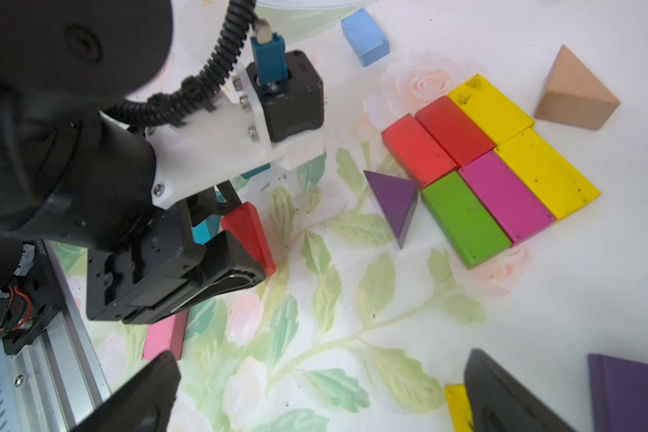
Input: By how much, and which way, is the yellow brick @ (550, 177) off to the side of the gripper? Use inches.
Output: right: 5.9 in
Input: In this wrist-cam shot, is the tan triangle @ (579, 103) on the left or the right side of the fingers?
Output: right
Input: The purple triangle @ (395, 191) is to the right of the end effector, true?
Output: yes
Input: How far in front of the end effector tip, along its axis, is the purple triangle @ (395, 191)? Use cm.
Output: 12.4 cm
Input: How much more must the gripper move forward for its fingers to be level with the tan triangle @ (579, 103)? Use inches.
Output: 5.6 in
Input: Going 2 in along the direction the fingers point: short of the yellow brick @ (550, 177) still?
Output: yes
